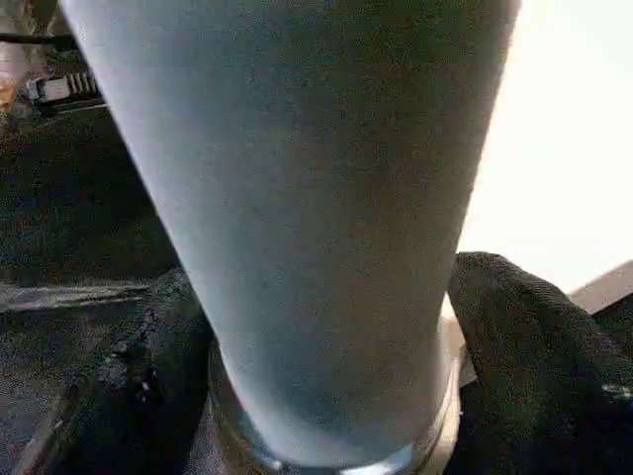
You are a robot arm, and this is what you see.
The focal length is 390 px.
Pixel <231, 401> is less than 4 cm from camera, true?
no

